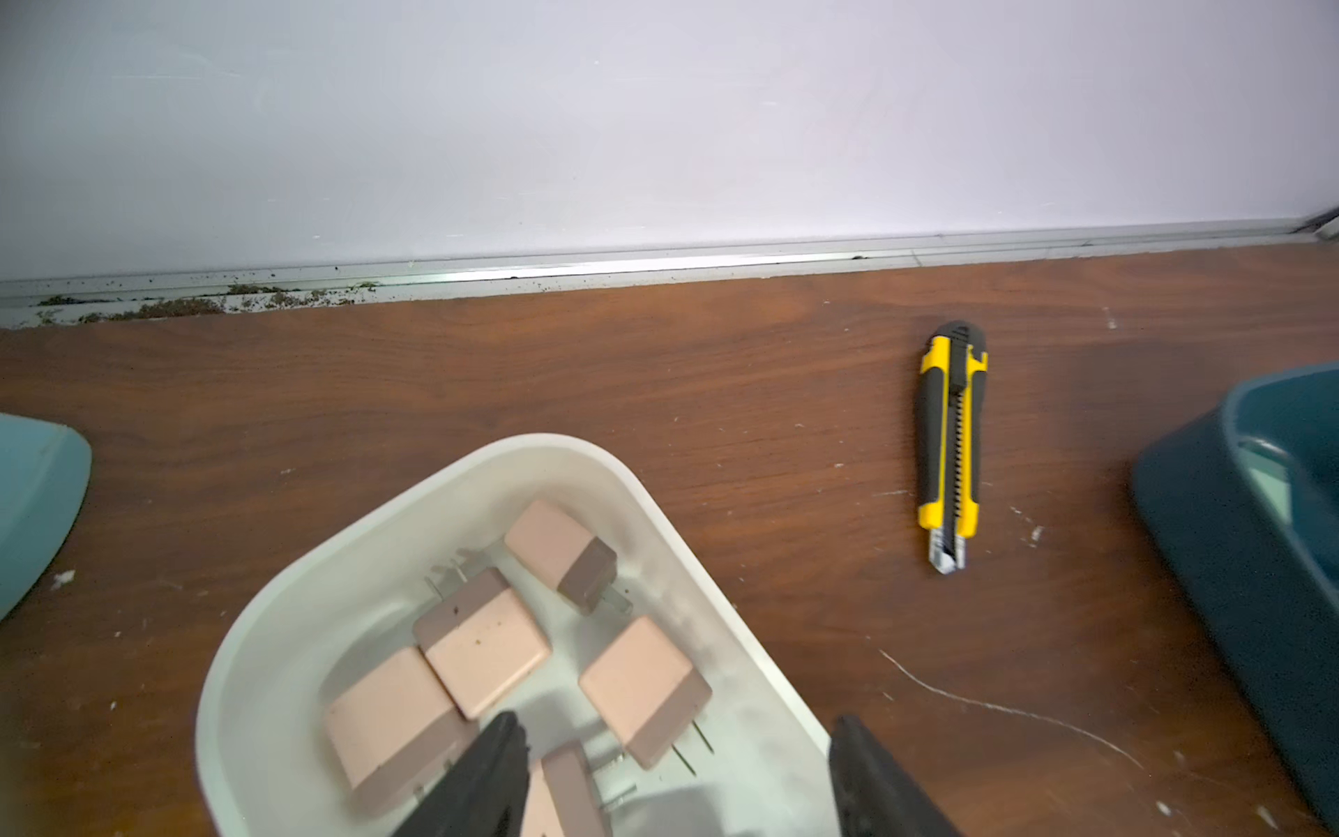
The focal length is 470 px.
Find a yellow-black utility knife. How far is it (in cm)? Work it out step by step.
Location: (950, 396)
Opposite edges: (940, 572), (955, 321)
Apparent size = sqrt((955 - 940)^2 + (572 - 321)^2) = 251 px
True size: about 15.8 cm
Distance from the camera = focal length * true size / apparent size = 470 * 15.8 / 251 = 29.6 cm
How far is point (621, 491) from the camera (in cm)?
19.4
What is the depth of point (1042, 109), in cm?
30.0
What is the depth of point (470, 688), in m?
0.192
